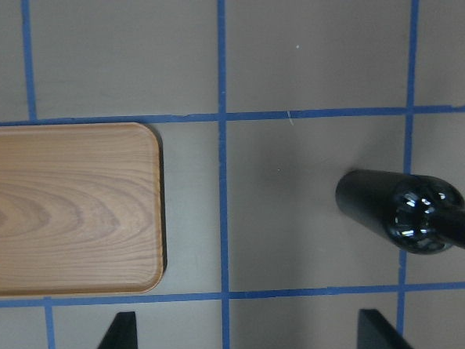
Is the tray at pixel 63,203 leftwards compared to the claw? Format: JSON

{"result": true}

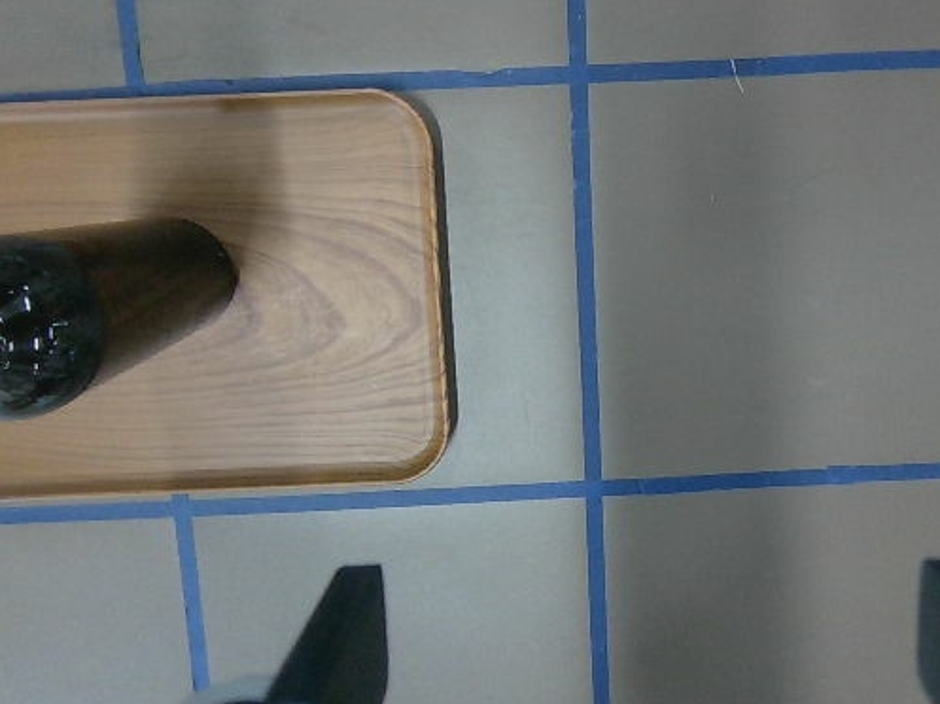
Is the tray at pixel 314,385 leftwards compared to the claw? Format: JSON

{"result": true}

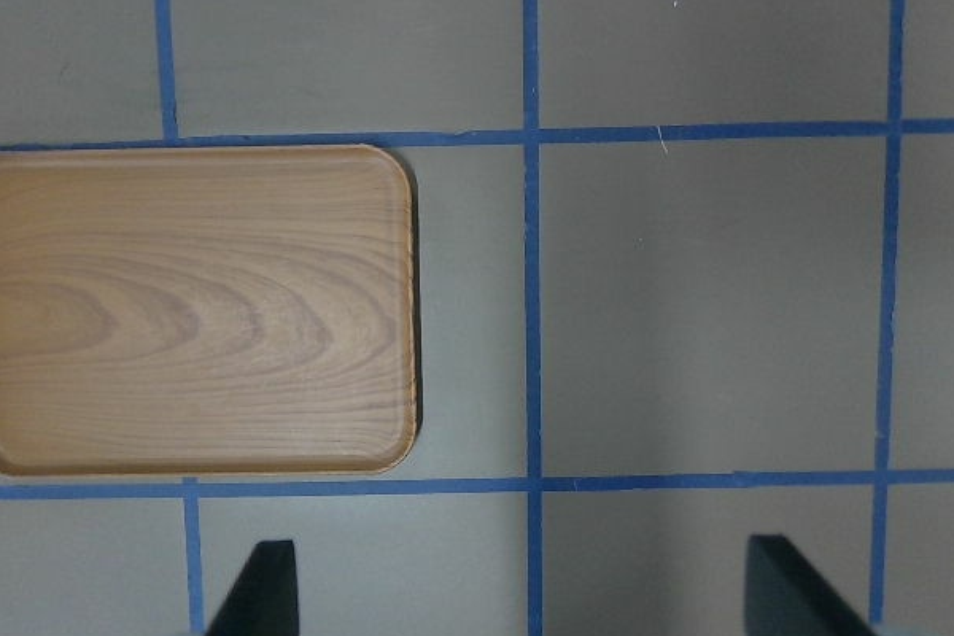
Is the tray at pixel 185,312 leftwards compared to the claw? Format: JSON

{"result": true}

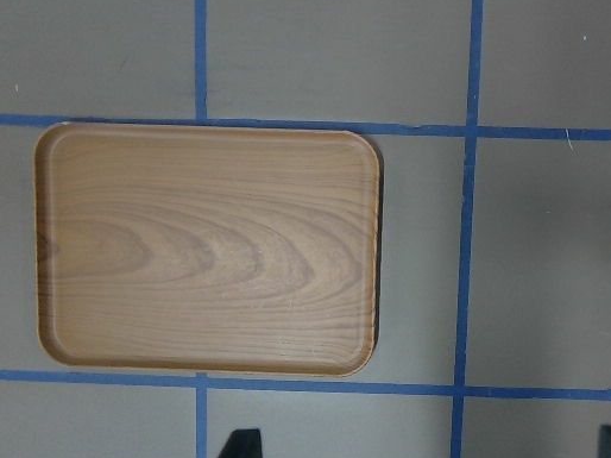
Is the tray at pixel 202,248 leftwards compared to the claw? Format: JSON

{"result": true}

